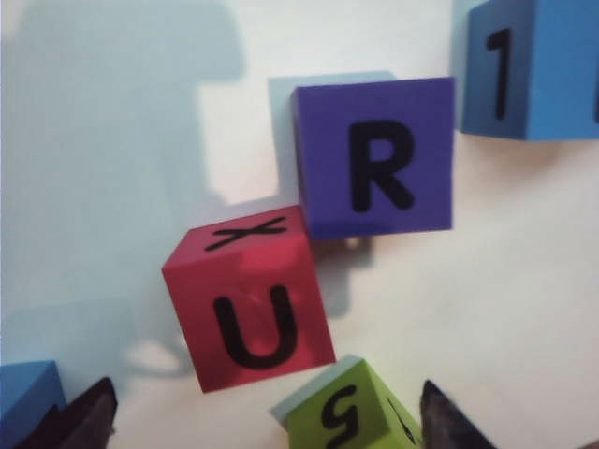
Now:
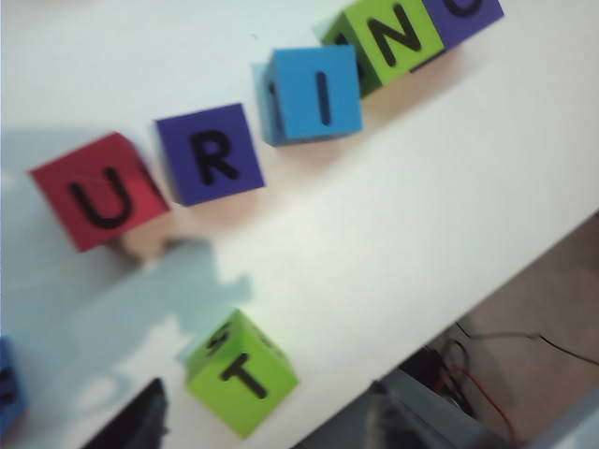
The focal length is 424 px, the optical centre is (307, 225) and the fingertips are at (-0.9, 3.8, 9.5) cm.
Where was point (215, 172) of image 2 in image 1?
[375, 192]
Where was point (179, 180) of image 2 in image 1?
[310, 196]
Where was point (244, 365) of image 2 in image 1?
out of view
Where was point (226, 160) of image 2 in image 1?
[399, 175]
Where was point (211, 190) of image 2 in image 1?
[361, 221]
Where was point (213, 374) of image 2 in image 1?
out of view
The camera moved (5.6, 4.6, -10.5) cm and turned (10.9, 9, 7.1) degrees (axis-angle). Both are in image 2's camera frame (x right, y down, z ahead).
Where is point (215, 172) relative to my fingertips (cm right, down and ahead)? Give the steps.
In image 1: (375, 192)
Lens distortion: small
Without the rotation = (375, 192) rotated by (-10.9, -9, -7.1) degrees = (308, 269)
Parallax in y = 269 - 172 = 97 px
Pixels from centre = 269 - 225 = 44 px
Depth = (focal length * move down - pixels from centre * move ahead) / parallax = (424 * 4.6 - 44 * (-10.5)) / 97 = (1950.4 - (-462)) / 97 = 2412.4 / 97 = 24.9 cm
Right of the camera = (x - centre x) * depth / focal length = (215 - 307) * 24.9 / 424 = -5.4 cm
Down from the camera = (y - centre y) * depth / focal length = (172 - 225) * 24.9 / 424 = -3.1 cm
Offset = (right, down, depth) - fingertips = (-5.4, -3.1, 24.9) - (-0.9, 3.8, 9.5) = (-4.5, -6.9, 15.4) cm
Between the fingers? no
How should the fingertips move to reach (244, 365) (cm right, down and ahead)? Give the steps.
In image 1: out of view, so can't triangulate
Depth by eye: about 26.0 cm
Right of the camera = (x - centre x) * depth / focal length = (244 - 307) * 26.0 / 424 = -3.9 cm
Down from the camera = (y - centre y) * depth / focal length = (365 - 225) * 26.0 / 424 = 8.6 cm
Offset = (right, down, depth) - fingertips = (-3.9, 8.6, 26.0) - (-0.9, 3.8, 9.5) = (-3.0, 4.8, 16.5) cm
Between the fingers? no
